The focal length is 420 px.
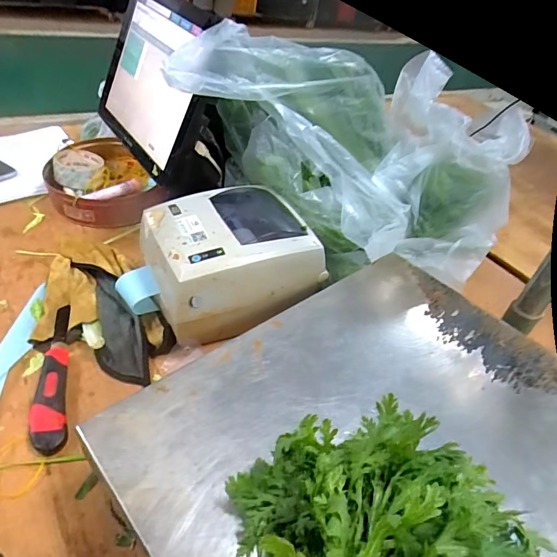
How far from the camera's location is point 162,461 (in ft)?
1.210

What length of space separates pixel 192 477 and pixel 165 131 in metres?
0.831

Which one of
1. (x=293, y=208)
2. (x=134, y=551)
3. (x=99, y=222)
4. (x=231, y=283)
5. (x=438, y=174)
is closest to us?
(x=134, y=551)

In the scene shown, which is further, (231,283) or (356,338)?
(231,283)

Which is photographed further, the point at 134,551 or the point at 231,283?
the point at 231,283

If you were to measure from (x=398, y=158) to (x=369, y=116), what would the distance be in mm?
82

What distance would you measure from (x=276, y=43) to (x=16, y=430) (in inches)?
24.95

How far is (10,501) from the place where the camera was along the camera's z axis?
0.444 m

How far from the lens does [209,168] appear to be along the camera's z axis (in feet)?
2.486

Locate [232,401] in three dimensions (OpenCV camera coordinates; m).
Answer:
(-0.048, 0.127, 0.429)

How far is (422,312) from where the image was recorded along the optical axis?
1.854 ft

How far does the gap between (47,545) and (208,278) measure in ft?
1.089

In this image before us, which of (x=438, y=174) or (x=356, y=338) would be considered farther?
(x=438, y=174)

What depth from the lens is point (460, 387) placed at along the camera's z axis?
47.4 cm

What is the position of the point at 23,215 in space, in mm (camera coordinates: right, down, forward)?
(-495, -122, 809)

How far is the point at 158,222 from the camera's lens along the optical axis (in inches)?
24.14

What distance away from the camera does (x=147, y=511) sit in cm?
33.6

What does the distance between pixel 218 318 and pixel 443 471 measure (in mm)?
379

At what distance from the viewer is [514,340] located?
54.4 centimetres

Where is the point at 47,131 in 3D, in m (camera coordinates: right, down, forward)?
(-0.561, -0.358, 1.015)

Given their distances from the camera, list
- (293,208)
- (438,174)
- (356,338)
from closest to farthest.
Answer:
(356,338) → (438,174) → (293,208)

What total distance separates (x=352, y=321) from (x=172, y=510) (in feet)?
0.996

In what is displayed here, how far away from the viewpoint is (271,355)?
18.98 inches
